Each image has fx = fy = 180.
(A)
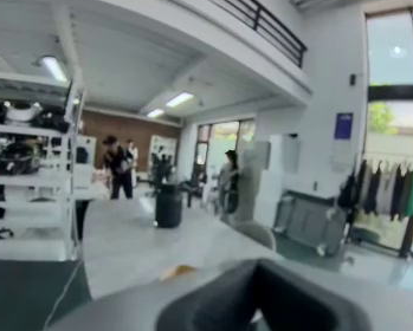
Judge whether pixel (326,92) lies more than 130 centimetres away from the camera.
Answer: Yep.
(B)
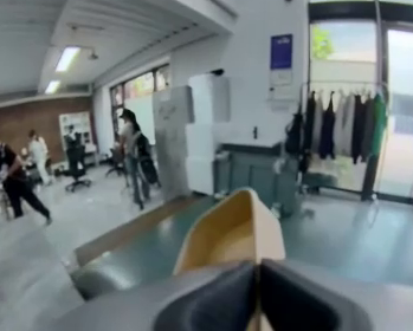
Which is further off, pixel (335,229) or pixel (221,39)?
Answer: Pixel (221,39).
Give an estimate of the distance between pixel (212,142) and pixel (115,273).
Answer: Around 173 centimetres.
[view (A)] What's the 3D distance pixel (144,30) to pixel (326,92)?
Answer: Around 297 centimetres.
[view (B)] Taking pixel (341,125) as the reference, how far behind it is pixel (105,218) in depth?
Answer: Around 114 centimetres.
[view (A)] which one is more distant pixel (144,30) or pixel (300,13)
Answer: Pixel (300,13).
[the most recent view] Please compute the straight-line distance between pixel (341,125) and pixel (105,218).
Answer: Around 330 centimetres.
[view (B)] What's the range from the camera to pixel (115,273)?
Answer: Around 125 centimetres.
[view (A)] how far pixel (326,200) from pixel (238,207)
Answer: Around 185 centimetres.
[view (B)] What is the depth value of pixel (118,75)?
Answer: Around 428 centimetres.
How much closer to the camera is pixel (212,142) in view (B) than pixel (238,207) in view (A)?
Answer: 128 centimetres.
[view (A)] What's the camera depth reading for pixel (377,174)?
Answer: Around 165 centimetres.
